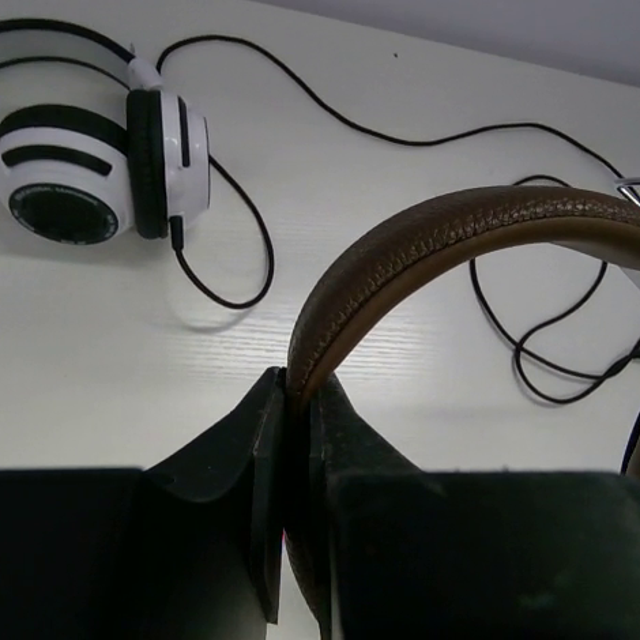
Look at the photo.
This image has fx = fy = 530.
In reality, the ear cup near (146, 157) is 24 mm wide.
